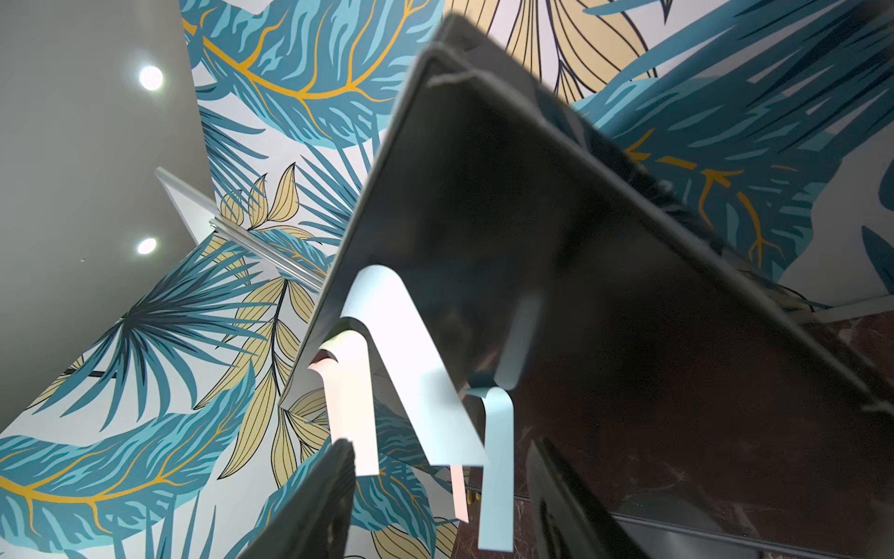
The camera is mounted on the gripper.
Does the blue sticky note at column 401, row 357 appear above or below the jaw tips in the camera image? Above.
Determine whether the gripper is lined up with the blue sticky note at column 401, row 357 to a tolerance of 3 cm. Yes.
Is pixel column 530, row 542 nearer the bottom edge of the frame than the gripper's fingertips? Yes.
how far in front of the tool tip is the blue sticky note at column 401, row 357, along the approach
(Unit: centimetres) 3.7
